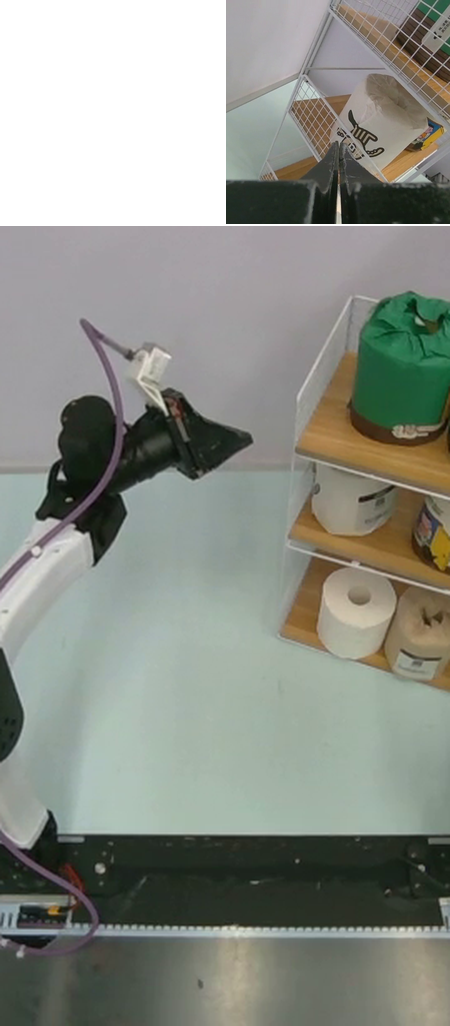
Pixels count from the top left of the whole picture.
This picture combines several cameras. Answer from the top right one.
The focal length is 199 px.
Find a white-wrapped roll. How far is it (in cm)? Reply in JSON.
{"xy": [380, 122], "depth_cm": 22.4}
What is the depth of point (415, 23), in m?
0.21
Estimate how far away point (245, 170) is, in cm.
46.8
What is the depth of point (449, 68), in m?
0.20
